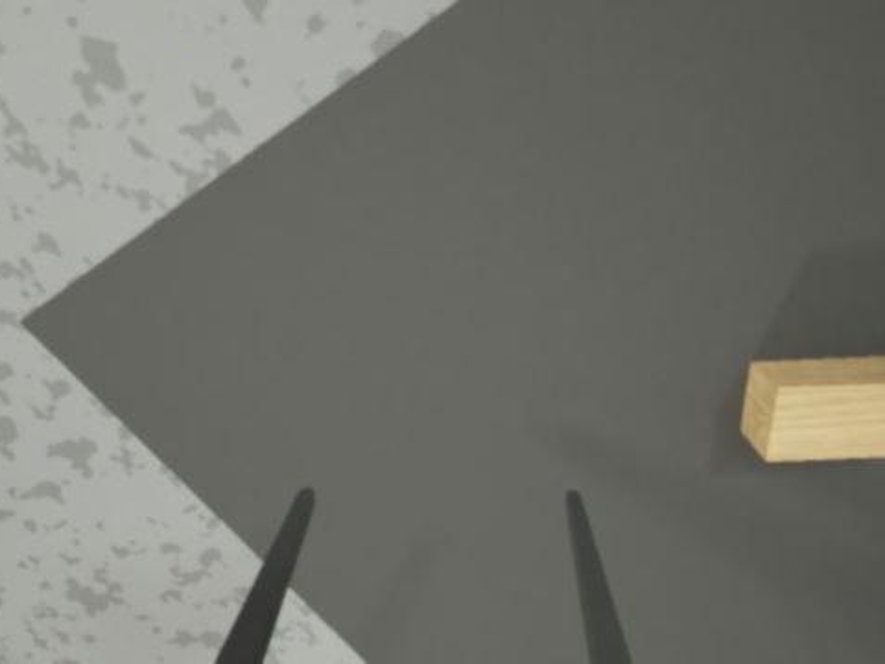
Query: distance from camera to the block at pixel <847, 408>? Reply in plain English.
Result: Approximately 21 centimetres.
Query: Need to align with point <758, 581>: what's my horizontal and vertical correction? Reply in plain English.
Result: The move is 14 centimetres right and 12 centimetres down.
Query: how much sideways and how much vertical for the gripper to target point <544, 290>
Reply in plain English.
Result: Approximately 3 centimetres right and 2 centimetres up.
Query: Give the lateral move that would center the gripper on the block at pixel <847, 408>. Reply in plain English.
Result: My estimate is 14 centimetres right.
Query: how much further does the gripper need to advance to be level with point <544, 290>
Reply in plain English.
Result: Approx. 8 centimetres.
